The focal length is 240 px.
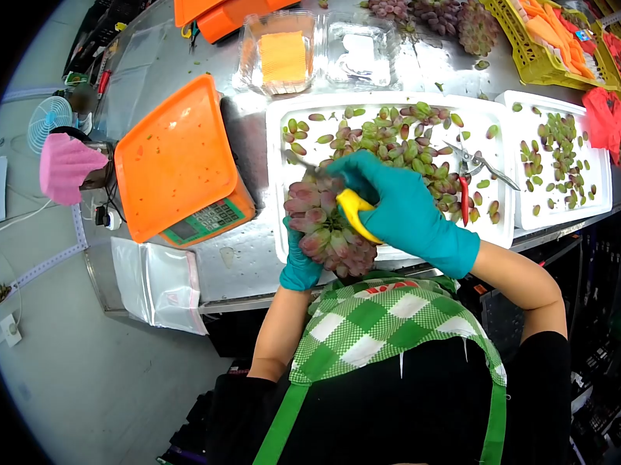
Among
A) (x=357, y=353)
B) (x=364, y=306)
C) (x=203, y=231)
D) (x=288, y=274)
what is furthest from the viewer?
(x=203, y=231)

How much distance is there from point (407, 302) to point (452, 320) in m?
0.053

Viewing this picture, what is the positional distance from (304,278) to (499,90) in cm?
57.5

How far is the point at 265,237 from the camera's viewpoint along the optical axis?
0.478 meters

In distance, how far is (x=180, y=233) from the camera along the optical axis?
45.7cm

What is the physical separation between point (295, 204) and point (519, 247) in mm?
486

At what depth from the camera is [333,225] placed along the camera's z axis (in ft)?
0.852

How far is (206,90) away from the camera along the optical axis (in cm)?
33.2

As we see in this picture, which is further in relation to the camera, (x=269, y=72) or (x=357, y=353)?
(x=269, y=72)

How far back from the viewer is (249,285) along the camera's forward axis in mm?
518

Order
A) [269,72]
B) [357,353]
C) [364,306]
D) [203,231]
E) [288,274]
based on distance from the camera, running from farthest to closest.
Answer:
[203,231], [269,72], [288,274], [364,306], [357,353]

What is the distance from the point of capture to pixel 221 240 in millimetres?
507

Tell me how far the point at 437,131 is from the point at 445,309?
34.1cm

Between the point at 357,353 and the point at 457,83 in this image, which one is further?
the point at 457,83

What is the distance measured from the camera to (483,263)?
180 mm

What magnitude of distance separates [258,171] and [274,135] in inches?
3.46

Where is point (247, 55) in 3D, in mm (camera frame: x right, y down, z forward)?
(-139, -352, 368)

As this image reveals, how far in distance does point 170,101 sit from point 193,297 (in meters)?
0.458

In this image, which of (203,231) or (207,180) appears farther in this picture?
(203,231)

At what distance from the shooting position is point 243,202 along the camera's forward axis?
0.427 meters

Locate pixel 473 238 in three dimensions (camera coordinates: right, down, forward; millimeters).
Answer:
(153, 5, 187)

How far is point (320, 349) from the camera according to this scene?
7.57 inches

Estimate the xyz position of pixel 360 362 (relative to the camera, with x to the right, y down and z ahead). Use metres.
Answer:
(0.037, 0.103, 0.165)
